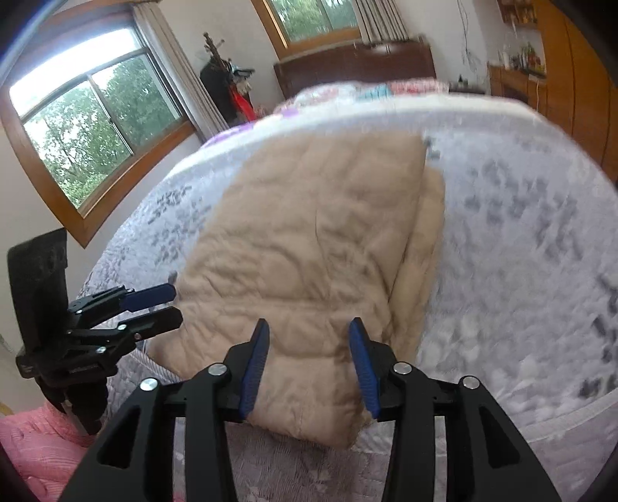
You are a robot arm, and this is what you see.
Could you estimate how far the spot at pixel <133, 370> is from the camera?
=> 24.1 centimeters
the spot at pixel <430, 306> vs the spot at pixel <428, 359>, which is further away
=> The spot at pixel <430, 306>
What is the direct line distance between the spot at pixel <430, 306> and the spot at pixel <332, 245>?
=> 10.1 centimeters
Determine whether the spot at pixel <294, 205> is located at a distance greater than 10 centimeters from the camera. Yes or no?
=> Yes
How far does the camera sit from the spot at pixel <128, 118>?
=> 118.7 centimeters
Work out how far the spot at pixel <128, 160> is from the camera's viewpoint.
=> 125.3 centimeters
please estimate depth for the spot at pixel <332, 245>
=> 15.3 centimeters
